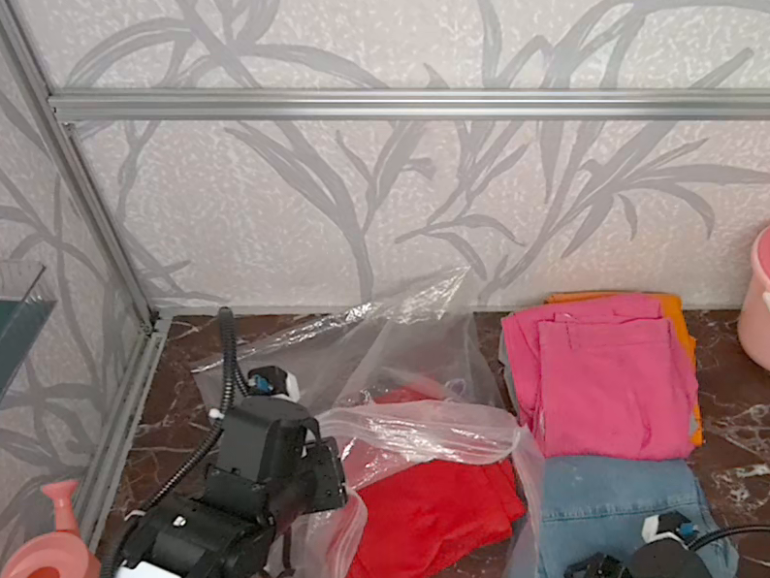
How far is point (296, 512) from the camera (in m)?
0.633
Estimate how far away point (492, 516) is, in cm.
90.6
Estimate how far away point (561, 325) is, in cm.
106.2
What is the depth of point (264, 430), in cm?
54.9
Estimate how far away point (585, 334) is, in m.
1.061
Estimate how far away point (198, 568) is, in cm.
49.8
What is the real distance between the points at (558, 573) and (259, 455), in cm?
46.5
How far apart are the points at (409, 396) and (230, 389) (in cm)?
37.6
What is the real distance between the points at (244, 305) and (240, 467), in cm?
76.6
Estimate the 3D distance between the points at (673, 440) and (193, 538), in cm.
68.8
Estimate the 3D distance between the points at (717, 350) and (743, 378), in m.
0.067
